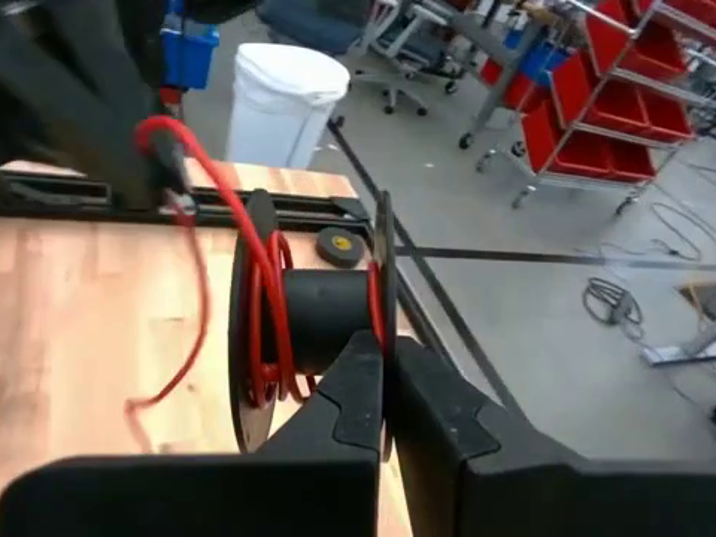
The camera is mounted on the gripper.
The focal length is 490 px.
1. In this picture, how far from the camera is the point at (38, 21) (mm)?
125 mm
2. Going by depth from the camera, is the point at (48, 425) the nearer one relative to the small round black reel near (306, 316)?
no
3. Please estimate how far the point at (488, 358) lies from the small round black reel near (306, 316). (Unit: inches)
75.6 in
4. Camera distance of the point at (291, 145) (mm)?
1897 mm
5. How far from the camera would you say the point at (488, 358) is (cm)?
193.0 cm
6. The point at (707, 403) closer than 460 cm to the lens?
yes
